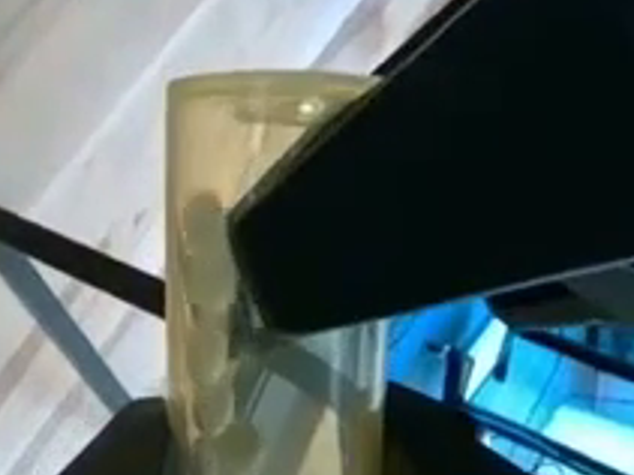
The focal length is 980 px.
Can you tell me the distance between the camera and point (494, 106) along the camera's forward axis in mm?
100

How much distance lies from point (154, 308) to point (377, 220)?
187 millimetres

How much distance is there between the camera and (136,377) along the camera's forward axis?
1.458ft

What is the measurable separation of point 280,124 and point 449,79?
1.8 cm

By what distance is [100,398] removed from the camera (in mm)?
425

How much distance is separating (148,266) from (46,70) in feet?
0.393

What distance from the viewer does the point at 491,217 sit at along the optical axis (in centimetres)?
10.1

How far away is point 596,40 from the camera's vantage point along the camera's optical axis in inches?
3.86

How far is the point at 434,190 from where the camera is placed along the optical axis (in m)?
0.101

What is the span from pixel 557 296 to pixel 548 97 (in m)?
0.047

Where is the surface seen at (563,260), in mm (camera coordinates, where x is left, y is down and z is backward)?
(-24, 2, -102)

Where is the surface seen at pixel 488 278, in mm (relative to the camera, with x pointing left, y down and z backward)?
(-17, 4, -103)

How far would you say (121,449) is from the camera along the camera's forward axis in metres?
0.089

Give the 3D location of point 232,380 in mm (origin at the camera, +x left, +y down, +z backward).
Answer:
(9, 15, -103)

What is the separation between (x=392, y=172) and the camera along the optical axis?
0.102 m

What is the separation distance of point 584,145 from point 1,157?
10.17 inches

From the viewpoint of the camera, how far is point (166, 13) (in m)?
0.375

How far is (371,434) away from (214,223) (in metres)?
0.028
